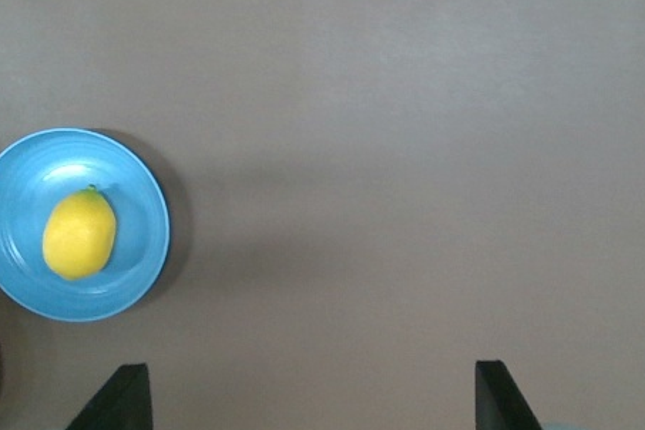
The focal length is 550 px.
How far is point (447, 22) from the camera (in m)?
0.545
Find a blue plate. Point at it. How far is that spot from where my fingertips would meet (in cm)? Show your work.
Where the fingertips would meet: pixel (314, 369), depth ≈ 16.4 cm
Blue plate: pixel (54, 163), depth ≈ 55.5 cm
Ahead = object depth - fingertip depth = 55.5 - 16.4 = 39.1 cm
Right of the fingertips ≈ -28.9 cm
Down from the fingertips ≈ -6.6 cm
Distance = √(ahead² + right² + down²) = √(39.1² + (-28.9)² + (-6.6)²) = 49.1 cm
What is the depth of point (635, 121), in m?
0.553
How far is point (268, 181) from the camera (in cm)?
56.5
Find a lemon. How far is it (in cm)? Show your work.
Pixel: (80, 231)
Opposite edges: (79, 191), (79, 278)
Size in the image = 278 - 191 = 87 px
True size ≈ 8.3 cm
Depth = focal length · true size / size in the image = 550 · 8.3 / 87 = 52.5 cm
